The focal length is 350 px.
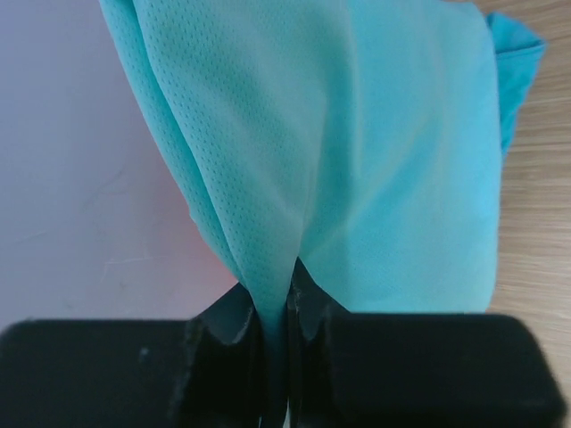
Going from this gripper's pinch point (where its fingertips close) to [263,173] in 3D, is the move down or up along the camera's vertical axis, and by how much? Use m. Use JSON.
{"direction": "up", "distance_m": 0.031}

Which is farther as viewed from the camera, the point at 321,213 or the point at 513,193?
the point at 513,193

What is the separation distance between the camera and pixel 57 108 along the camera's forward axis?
0.196m

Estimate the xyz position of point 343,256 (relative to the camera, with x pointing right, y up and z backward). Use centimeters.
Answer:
(2.4, -1.7, -15.2)

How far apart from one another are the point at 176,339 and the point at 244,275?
6.8 cm

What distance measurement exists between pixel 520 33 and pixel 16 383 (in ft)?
1.110

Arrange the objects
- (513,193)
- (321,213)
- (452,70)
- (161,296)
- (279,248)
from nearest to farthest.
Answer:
(279,248), (321,213), (452,70), (161,296), (513,193)

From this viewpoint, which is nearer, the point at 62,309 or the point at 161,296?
the point at 62,309

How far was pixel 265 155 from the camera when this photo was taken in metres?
0.104

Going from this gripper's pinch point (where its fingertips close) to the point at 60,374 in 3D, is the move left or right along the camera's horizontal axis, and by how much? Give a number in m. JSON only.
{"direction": "left", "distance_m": 0.016}

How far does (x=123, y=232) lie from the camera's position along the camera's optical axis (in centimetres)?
23.5

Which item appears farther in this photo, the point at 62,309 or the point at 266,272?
the point at 62,309

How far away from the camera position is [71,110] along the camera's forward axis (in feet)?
0.665

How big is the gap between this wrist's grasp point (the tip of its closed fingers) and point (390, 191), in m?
0.061

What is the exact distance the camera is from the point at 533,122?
0.271 meters

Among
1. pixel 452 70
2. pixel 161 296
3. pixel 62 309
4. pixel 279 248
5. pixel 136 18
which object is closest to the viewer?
pixel 136 18

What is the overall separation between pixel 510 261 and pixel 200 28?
30.9 cm

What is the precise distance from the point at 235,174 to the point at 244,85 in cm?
2.5

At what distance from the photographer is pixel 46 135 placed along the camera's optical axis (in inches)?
7.56

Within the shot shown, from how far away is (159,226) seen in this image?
0.259 meters

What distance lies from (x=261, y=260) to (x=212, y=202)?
0.022 metres

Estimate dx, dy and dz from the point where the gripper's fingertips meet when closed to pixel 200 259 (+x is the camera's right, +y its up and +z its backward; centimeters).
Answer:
(-6.9, -1.9, -14.7)

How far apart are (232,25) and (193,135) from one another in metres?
0.032

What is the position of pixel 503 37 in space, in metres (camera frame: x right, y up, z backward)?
(0.165, 0.135, -0.263)

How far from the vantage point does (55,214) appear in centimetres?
19.8

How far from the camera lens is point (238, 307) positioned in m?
0.087

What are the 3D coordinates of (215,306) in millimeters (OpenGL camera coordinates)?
(-18, -23, -89)
